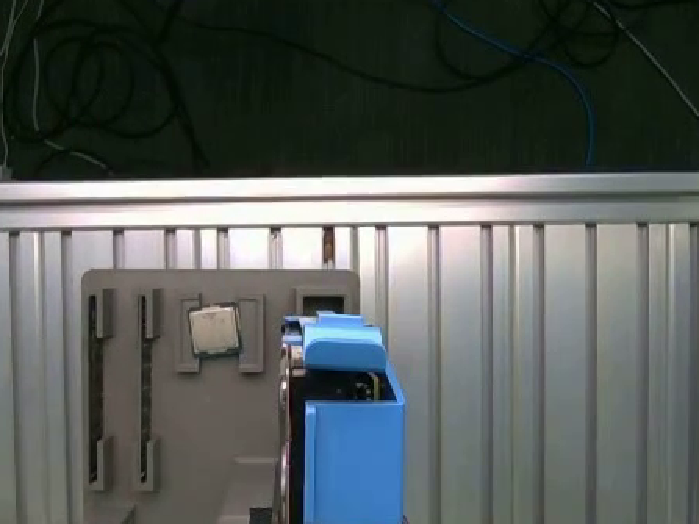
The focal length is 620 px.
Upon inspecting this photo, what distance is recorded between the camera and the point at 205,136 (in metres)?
1.305

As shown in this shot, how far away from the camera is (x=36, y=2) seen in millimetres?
1291

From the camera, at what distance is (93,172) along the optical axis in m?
1.289

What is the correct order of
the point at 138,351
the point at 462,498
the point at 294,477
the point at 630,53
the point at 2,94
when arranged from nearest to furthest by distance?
the point at 294,477
the point at 138,351
the point at 462,498
the point at 2,94
the point at 630,53

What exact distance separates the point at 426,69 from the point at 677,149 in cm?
56.2

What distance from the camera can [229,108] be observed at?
131.0 centimetres

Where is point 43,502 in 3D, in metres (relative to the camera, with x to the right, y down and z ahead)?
(-0.235, 0.185, 0.446)

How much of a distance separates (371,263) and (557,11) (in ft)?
3.671

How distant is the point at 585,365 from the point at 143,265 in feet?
1.128

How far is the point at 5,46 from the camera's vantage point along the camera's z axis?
1285 millimetres

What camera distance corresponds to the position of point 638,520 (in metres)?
0.479

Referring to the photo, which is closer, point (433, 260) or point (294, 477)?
point (294, 477)

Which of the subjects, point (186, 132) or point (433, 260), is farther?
point (186, 132)

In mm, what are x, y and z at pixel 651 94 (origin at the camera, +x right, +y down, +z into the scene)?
(635, -352, 1378)

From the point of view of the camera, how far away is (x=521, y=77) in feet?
4.461

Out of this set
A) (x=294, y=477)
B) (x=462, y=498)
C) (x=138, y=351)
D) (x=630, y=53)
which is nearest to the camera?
(x=294, y=477)

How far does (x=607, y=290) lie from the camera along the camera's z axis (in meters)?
0.484

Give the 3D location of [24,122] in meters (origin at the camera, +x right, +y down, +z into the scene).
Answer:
(-0.696, -0.299, 1.283)

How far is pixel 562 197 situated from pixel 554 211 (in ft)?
0.040

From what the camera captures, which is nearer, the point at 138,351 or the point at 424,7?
the point at 138,351

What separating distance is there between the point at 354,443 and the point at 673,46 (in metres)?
1.515

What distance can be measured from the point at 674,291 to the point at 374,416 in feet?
1.447

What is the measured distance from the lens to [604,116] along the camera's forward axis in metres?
1.371
